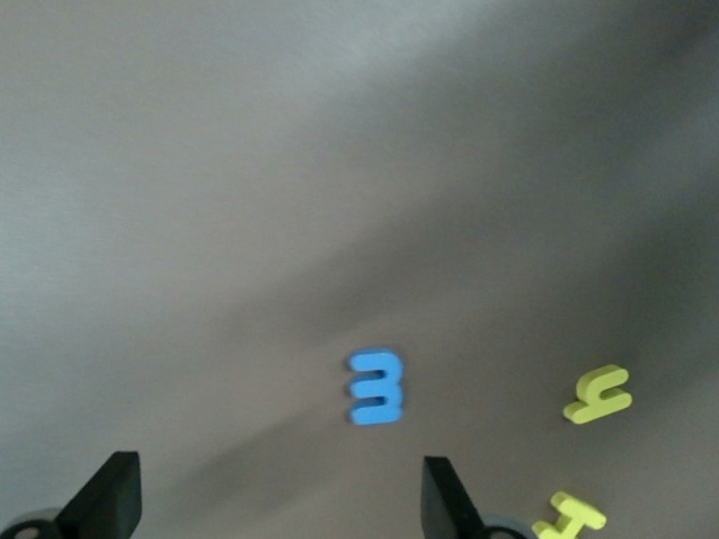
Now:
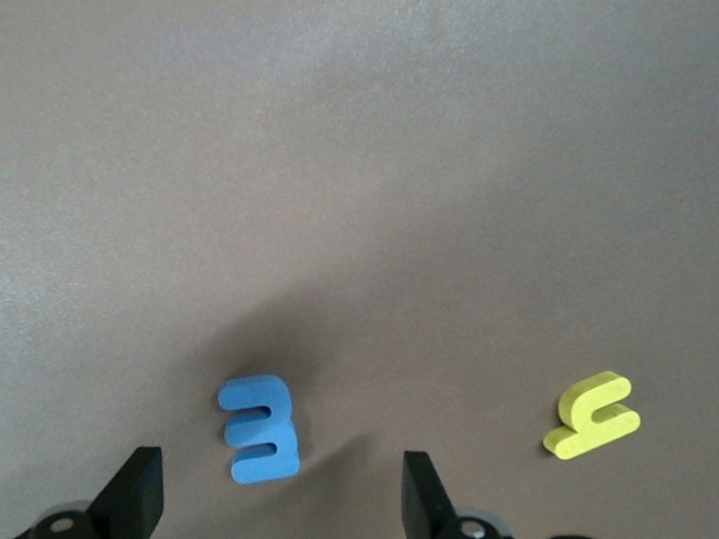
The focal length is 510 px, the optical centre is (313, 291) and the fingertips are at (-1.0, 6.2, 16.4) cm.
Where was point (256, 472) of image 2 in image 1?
[371, 417]
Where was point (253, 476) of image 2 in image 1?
[369, 419]
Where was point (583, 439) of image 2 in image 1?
[592, 411]
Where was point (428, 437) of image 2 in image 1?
[485, 402]
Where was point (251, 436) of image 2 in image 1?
[370, 390]
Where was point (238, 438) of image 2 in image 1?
[360, 392]
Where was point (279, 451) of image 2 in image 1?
[388, 403]
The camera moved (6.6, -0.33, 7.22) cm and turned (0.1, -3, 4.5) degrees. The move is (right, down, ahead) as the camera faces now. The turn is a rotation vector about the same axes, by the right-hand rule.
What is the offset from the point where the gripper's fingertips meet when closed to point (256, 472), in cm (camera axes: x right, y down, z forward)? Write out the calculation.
Match in image 1: (371, 417)
Lens distortion: small
Without the rotation = (371, 417) rotated by (-0.1, 3, -4.5) degrees = (408, 413)
Shift in x = 408 - 256 = 152 px
Pixels from centre = 408 - 313 = 95 px
Depth = (focal length * move right - pixels from centre * move ahead) / shift = (510 * 6.6 - 95 * 7.22) / 152 = (3366 - 685.9) / 152 = 2680.1 / 152 = 17.6 cm
Right of the camera = (x - centre x) * depth / focal length = (256 - 313) * 17.6 / 510 = -2.0 cm
Down from the camera = (y - centre y) * depth / focal length = (472 - 291) * 17.6 / 510 = 6.2 cm
Offset = (right, down, depth) - fingertips = (-2.0, 6.2, 17.6) - (-1.0, 6.2, 16.4) = (-1.0, 0.0, 1.2) cm
Between the fingers? maybe
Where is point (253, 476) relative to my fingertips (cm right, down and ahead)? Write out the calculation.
Match in image 1: (369, 419)
Lens distortion: small
Without the rotation = (369, 419) rotated by (-0.1, 3, -4.5) degrees = (406, 415)
Shift in x = 406 - 253 = 153 px
Pixels from centre = 406 - 313 = 93 px
Depth = (focal length * move right - pixels from centre * move ahead) / shift = (510 * 6.6 - 93 * 7.22) / 153 = (3366 - 671.46) / 153 = 2694.54 / 153 = 17.6 cm
Right of the camera = (x - centre x) * depth / focal length = (253 - 313) * 17.6 / 510 = -2.1 cm
Down from the camera = (y - centre y) * depth / focal length = (476 - 291) * 17.6 / 510 = 6.4 cm
Offset = (right, down, depth) - fingertips = (-2.1, 6.4, 17.6) - (-1.0, 6.2, 16.4) = (-1.1, 0.2, 1.2) cm
Between the fingers? maybe
